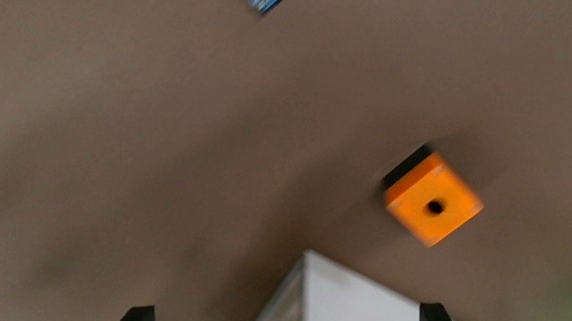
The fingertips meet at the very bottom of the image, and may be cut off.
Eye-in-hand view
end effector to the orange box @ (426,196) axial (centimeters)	32.9
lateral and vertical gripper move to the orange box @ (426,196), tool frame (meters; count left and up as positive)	-0.134, -0.031
